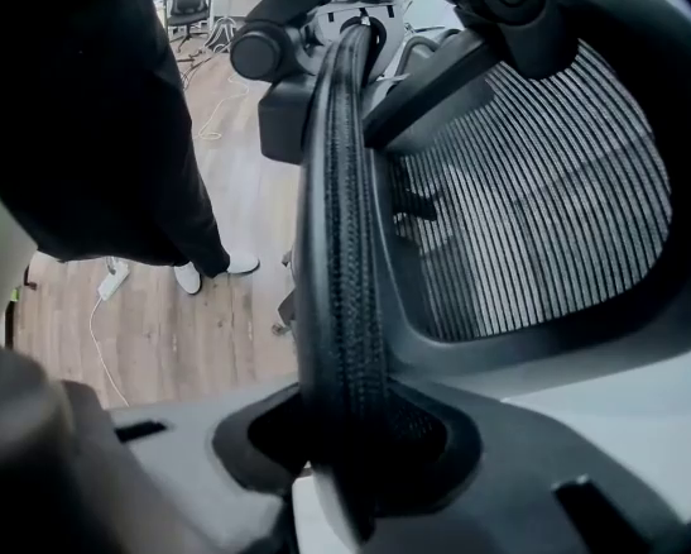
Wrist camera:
what depth is the spot at <255, 213> at
(in cm) Answer in JSON. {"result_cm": 110.5}
Check whether the distance from the camera to the spot at <267, 178> exceeds 80 cm. Answer in JSON. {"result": true}
Estimate the distance from the camera to the spot at <268, 318>. (in cm) Answer in JSON. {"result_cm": 100.8}
How far is the spot at <272, 378> from me, looking through this camera (cm)? Answer in JSON. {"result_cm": 93.7}
Give the depth of the spot at <262, 210> relative to the camera. (in cm) Answer in JSON. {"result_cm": 112.3}
How far would I have to move to get from the spot at <277, 251> to the spot at <262, 210> in a straight line (cm)? Answer in JSON. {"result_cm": 28.6}
Any idea how far the spot at <272, 378> is from the spot at <215, 156> (cm)? Answer in JSON. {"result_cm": 147.8}
